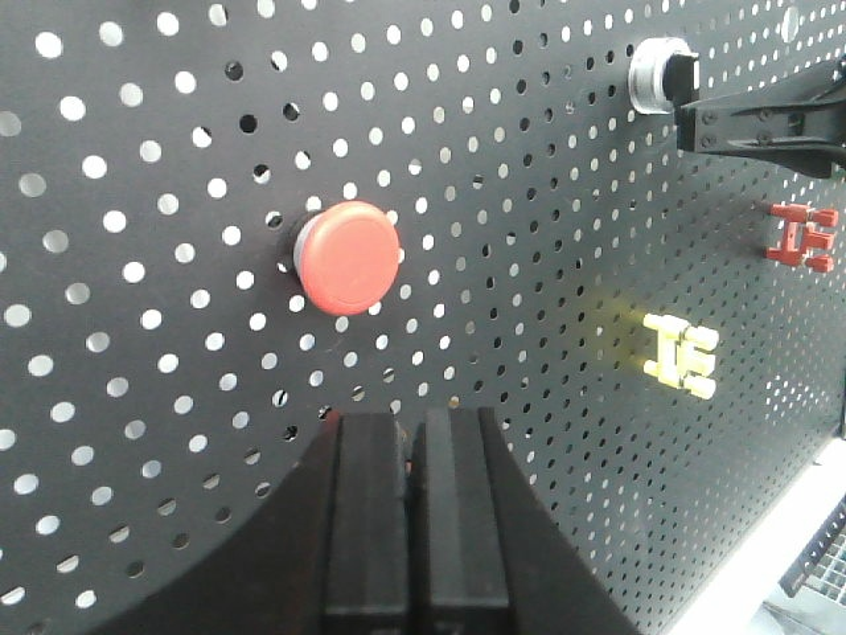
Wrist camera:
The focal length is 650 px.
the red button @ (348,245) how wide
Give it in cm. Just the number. 3.8
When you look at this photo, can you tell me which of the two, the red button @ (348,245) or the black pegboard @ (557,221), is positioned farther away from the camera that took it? black pegboard
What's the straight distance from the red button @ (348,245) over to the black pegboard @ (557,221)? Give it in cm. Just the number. 14.4
